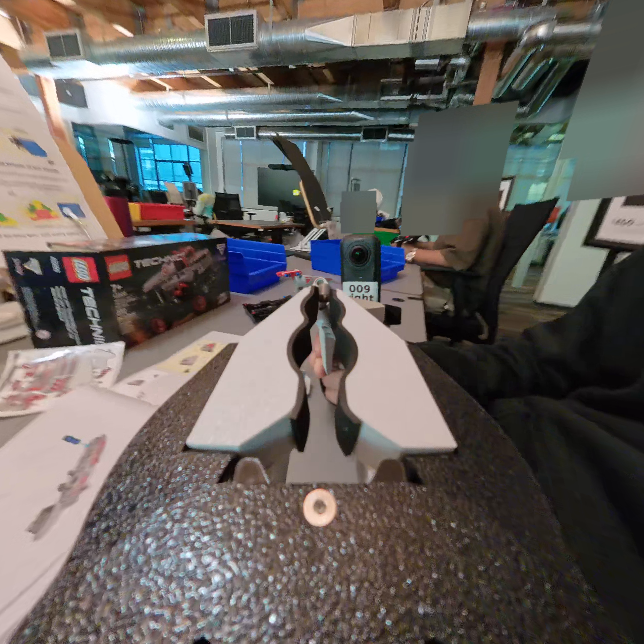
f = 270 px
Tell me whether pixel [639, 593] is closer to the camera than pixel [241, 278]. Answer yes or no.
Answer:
yes
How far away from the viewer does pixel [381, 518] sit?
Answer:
4.9cm
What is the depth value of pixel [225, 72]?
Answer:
451.1cm
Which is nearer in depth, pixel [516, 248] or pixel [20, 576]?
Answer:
pixel [20, 576]
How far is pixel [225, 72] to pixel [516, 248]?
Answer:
567.7cm
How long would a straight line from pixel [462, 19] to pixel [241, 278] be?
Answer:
381.8cm
